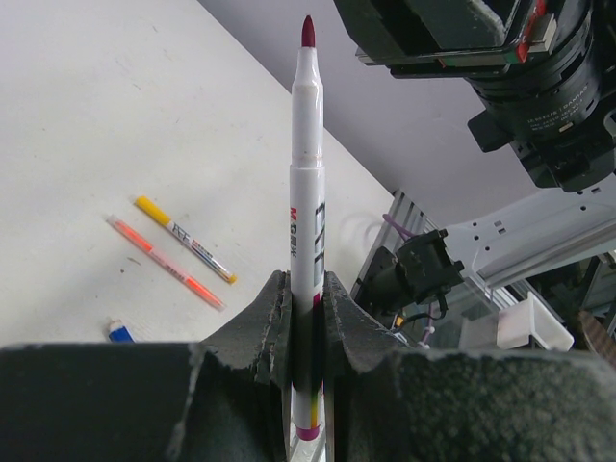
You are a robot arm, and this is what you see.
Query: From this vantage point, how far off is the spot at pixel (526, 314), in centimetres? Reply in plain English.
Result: The range from the camera to the spot at pixel (526, 314) is 70.8 centimetres.
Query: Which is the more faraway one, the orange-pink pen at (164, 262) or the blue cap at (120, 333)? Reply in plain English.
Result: Between the orange-pink pen at (164, 262) and the blue cap at (120, 333), the object deeper in the scene is the orange-pink pen.
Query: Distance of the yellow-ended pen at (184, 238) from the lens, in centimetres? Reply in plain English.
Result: The depth of the yellow-ended pen at (184, 238) is 42.5 centimetres.
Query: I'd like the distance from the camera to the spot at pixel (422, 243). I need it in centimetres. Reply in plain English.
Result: Seen from the camera, the spot at pixel (422, 243) lies at a depth of 49.3 centimetres.
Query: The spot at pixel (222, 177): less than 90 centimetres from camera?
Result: yes
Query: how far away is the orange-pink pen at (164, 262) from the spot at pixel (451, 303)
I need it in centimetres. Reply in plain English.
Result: The real-world distance between the spot at pixel (451, 303) and the orange-pink pen at (164, 262) is approximately 57.8 centimetres.
